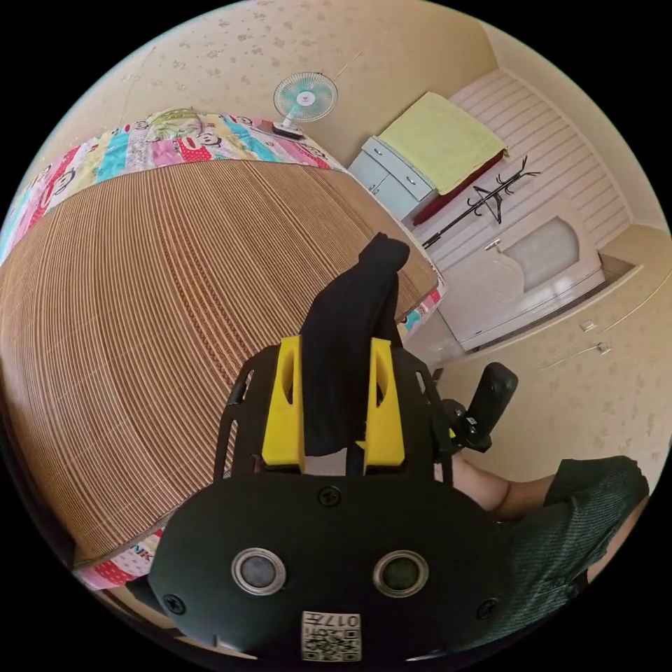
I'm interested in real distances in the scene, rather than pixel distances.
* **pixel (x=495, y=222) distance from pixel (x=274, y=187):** 254.6 cm.
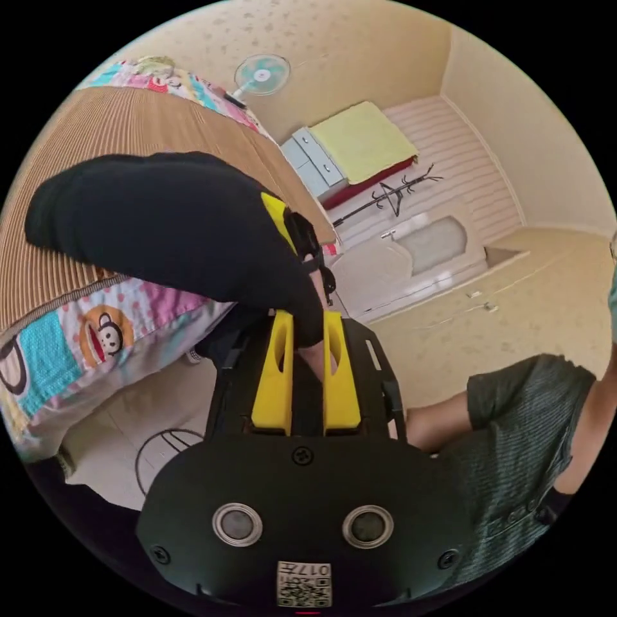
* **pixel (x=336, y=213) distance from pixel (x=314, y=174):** 73.6 cm.
